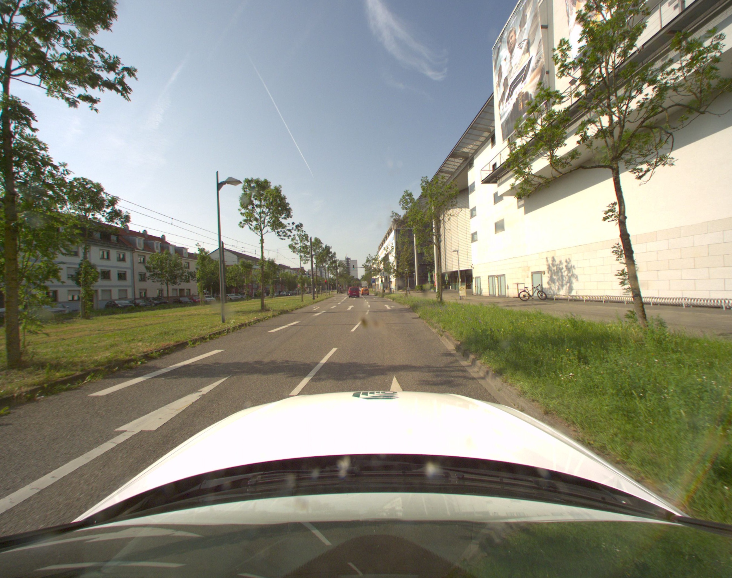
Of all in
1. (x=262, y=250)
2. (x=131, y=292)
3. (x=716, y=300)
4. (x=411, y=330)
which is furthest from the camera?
(x=131, y=292)

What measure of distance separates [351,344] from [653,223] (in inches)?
624

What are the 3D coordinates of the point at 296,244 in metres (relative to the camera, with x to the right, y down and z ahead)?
(-8.61, -4.85, 31.54)

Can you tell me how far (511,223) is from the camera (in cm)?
2483

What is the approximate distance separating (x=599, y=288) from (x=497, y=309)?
9817 millimetres

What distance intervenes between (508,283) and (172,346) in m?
26.1

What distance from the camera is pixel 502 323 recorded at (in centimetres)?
694

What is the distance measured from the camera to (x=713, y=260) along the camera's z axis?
10984mm

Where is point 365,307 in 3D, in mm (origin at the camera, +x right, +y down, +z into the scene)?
(-441, 1445, 19799)

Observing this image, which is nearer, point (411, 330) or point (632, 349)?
point (632, 349)

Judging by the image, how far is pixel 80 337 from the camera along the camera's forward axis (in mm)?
8604

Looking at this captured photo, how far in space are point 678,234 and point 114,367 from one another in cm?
2014

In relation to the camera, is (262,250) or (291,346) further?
(262,250)

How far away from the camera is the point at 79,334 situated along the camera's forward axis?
975cm

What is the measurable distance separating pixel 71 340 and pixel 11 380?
15.5ft

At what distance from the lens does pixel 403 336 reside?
816 centimetres

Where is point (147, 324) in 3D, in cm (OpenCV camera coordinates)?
(-984, 163, 1207)

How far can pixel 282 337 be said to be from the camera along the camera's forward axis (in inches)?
330

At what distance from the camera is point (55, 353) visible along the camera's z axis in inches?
226

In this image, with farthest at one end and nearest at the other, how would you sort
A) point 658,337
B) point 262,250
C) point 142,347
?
point 262,250, point 142,347, point 658,337

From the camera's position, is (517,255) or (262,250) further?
(517,255)

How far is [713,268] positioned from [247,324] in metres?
19.1

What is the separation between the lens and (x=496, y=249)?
27741 millimetres
